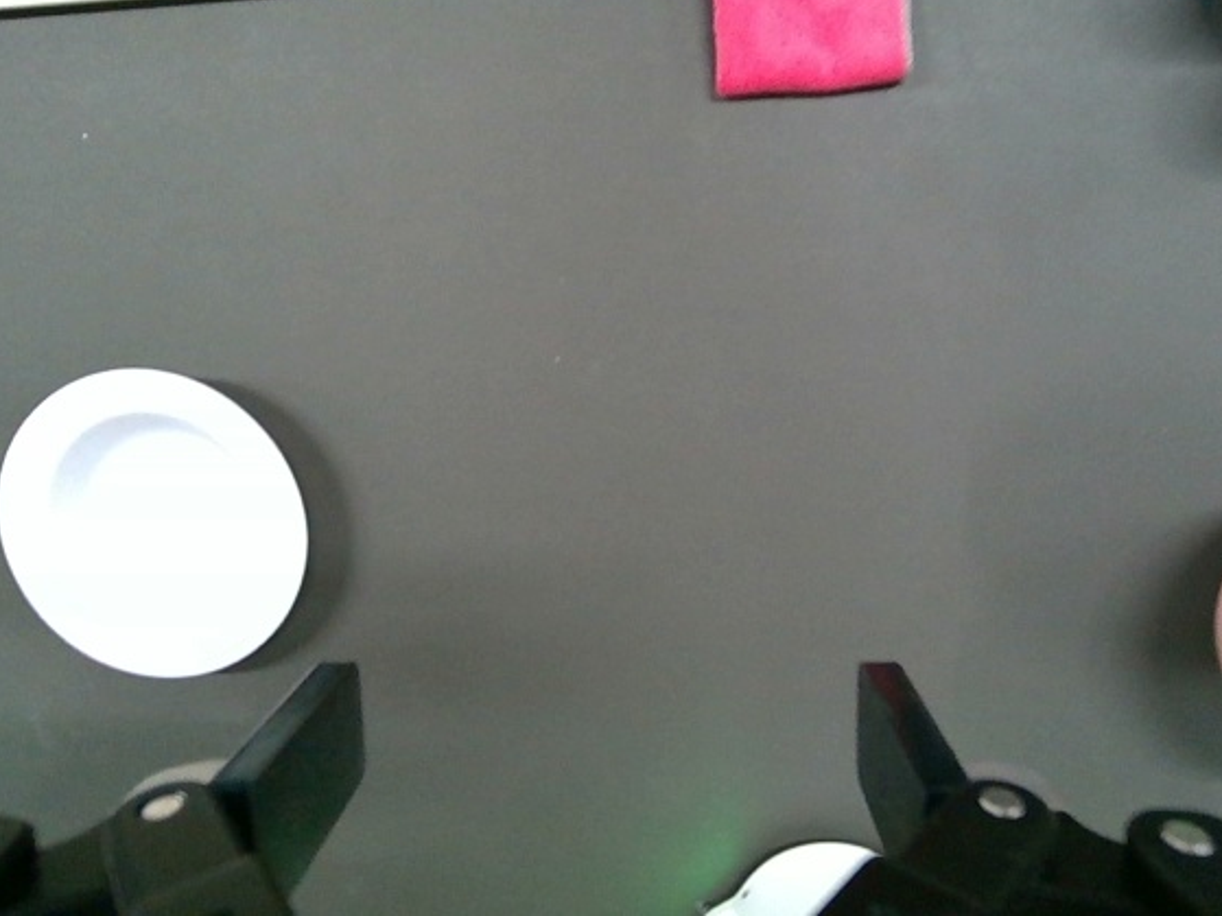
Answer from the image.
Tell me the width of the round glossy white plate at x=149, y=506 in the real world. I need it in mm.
220 millimeters
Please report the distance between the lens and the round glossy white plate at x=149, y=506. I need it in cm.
60.2 centimeters
